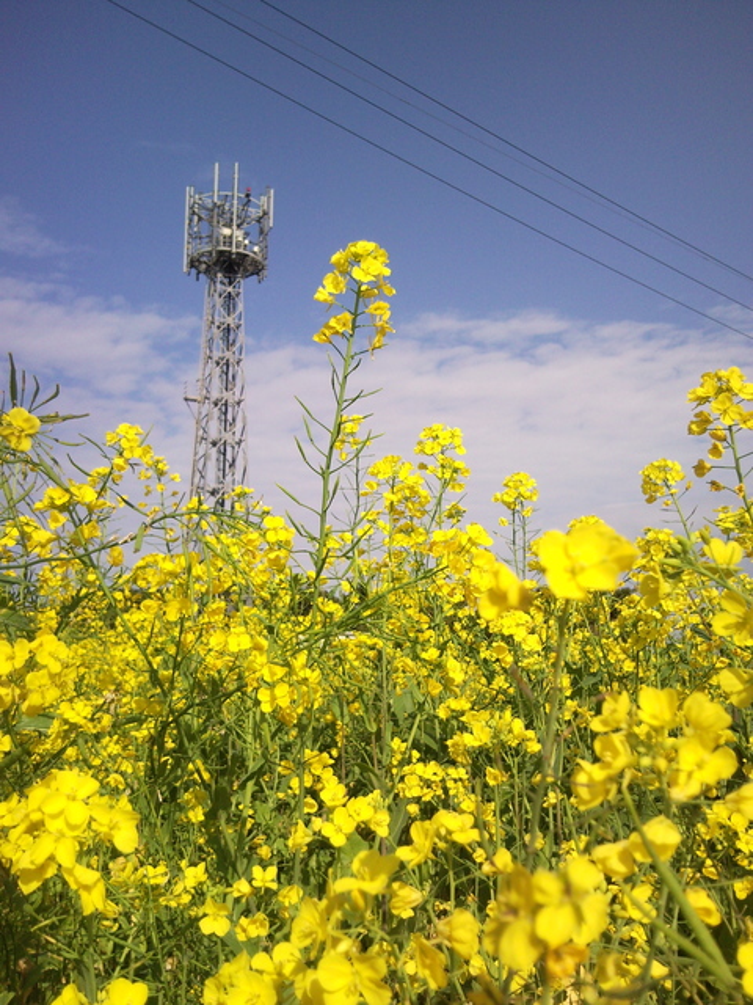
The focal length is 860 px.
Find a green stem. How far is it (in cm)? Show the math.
Location: (548, 732)
Edge pixels: (529, 864), (567, 600)
Size in pixels = √((567 − 529)² + (864 − 600)²) = 267 px
Real size ≈ 6.1 cm
Distance = focal length × real size ÷ size in pixels = 860 × 6.1 ÷ 267 = 19.6 cm
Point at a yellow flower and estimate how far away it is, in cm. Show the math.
Location: (584, 559)
Edge pixels: (542, 566), (637, 553)
Size in pixels = √((637 − 542)² + (566 − 553)²) = 96 px
Real size ≈ 2.3 cm
Distance = focal length × real size ÷ size in pixels = 860 × 2.3 ÷ 96 = 20.6 cm
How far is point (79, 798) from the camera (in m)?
0.252
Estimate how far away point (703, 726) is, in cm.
19.3
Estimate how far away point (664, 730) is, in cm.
19.5
